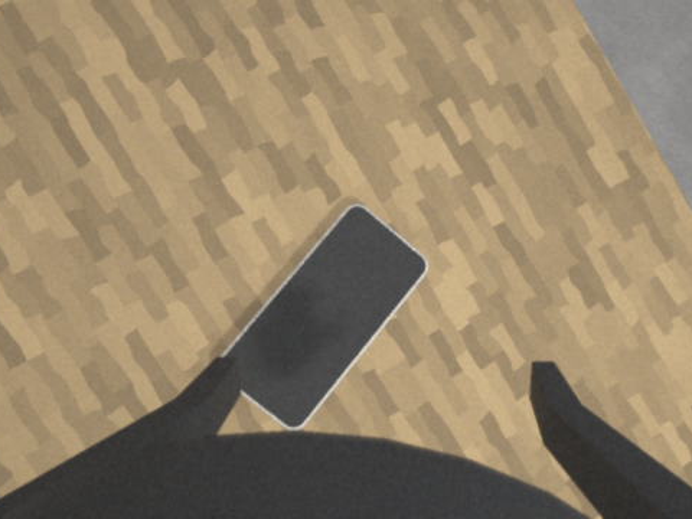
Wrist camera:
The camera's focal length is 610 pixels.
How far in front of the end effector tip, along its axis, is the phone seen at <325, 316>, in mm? About 254mm along the axis.
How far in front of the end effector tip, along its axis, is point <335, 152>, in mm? About 303mm along the axis.
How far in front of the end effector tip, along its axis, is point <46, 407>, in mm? About 207mm along the axis.
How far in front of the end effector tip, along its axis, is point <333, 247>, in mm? About 272mm along the axis.
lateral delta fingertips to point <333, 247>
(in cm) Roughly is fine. Best guess: 6cm left.
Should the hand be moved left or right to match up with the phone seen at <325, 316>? My answer: left.
